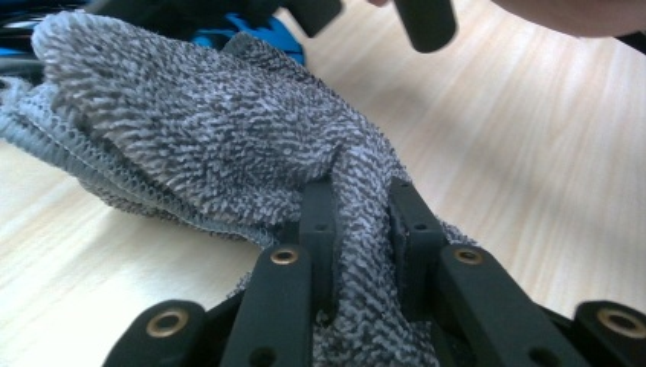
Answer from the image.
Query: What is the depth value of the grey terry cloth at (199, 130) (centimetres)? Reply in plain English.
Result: Seen from the camera, the grey terry cloth at (199, 130) lies at a depth of 7.9cm.
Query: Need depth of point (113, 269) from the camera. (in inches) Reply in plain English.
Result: Looking through the camera, point (113, 269) is about 4.3in away.
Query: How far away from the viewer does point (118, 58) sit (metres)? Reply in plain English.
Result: The estimated depth of point (118, 58) from the camera is 0.072m.
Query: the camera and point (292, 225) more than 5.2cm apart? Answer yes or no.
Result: Yes.
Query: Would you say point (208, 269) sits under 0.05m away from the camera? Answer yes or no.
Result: No.
